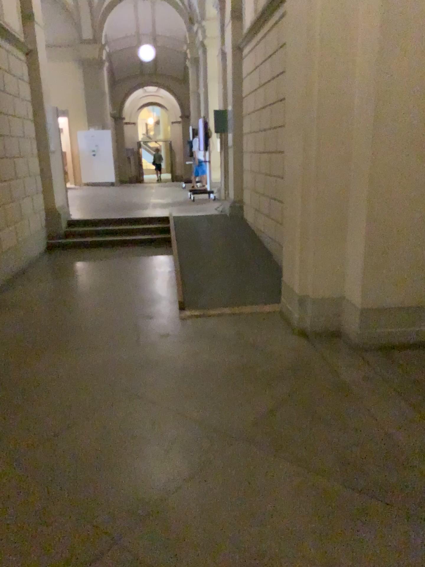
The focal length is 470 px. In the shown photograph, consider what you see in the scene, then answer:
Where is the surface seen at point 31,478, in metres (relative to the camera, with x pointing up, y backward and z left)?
(-0.95, -2.22, 0.86)

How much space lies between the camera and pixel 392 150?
3.19 m

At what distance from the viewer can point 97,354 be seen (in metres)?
3.58

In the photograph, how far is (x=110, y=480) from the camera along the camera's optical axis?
2186mm

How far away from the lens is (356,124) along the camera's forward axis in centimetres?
330

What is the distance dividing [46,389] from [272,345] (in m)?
1.68

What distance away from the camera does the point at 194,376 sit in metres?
3.18

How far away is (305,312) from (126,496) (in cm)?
223

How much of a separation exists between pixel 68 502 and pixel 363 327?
245cm

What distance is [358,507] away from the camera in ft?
6.51

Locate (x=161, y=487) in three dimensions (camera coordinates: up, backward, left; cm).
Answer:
(-96, -213, 23)

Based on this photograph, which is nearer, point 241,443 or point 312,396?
point 241,443

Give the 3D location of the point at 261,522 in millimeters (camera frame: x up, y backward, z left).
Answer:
(-1007, -1919, -204)

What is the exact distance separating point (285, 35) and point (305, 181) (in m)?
1.21

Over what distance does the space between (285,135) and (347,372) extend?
2.01 m

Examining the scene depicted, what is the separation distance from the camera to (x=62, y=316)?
440 cm

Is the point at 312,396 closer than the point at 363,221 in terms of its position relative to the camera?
Yes

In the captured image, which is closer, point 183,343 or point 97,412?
point 97,412

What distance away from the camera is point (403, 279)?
339 centimetres

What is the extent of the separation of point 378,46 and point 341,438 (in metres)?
2.49

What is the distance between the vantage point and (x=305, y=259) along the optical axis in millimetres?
3746

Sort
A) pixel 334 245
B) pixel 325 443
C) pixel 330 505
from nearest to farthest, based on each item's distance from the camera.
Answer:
pixel 330 505 → pixel 325 443 → pixel 334 245

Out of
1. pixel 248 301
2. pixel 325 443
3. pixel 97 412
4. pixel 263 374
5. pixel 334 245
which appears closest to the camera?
pixel 325 443
